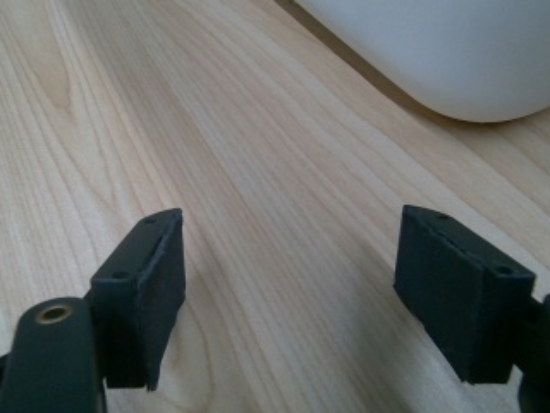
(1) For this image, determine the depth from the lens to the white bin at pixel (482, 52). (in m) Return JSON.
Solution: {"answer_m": 0.112}
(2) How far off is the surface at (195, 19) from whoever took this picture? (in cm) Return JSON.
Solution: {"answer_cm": 17.0}
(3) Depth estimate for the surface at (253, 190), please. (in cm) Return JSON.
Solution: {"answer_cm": 12.3}
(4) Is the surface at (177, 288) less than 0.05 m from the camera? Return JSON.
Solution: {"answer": false}
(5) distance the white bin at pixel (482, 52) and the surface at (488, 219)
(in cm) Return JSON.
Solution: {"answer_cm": 5.0}
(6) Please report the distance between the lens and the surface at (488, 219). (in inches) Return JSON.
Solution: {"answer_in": 4.7}
